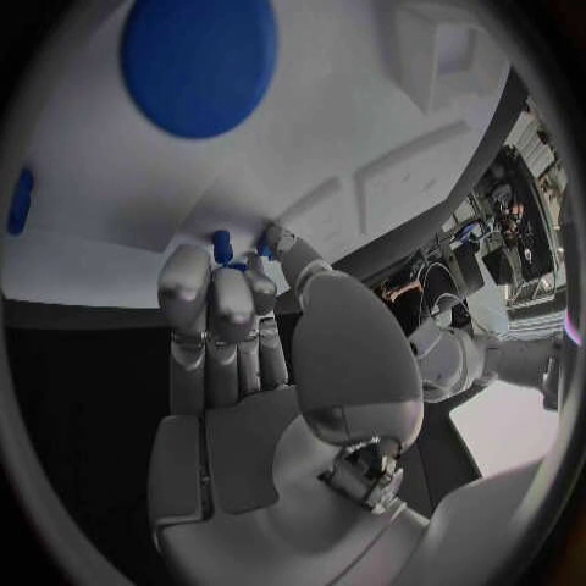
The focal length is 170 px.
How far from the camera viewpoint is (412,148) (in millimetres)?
83

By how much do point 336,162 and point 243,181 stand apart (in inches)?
2.29

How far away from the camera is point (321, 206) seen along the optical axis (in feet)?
0.36

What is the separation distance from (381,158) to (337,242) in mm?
98

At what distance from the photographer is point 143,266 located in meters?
0.10

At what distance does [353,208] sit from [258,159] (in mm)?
101

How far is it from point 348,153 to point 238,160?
0.07 meters

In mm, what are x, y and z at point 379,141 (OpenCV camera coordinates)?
(58, -78, 79)

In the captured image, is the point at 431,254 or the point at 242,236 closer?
the point at 242,236

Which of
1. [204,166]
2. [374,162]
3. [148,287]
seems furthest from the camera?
[148,287]

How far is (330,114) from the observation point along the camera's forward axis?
6.0 centimetres

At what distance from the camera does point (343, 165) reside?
9.2cm

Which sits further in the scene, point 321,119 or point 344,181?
point 344,181

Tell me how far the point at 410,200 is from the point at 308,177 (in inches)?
5.54

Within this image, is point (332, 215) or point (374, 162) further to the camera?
point (332, 215)

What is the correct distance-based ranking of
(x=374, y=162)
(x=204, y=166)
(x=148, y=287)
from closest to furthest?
1. (x=204, y=166)
2. (x=374, y=162)
3. (x=148, y=287)

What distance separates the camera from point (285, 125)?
0.198ft

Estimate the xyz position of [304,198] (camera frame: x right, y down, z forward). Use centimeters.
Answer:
(1.2, -5.3, 10.9)

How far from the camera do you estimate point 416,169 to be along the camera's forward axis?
0.321 ft

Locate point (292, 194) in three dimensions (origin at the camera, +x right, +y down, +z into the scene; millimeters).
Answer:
(3, -53, 104)

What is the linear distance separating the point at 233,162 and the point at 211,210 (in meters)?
0.03

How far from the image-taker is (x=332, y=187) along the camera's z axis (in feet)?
0.34

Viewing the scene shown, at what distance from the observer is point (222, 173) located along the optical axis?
70mm
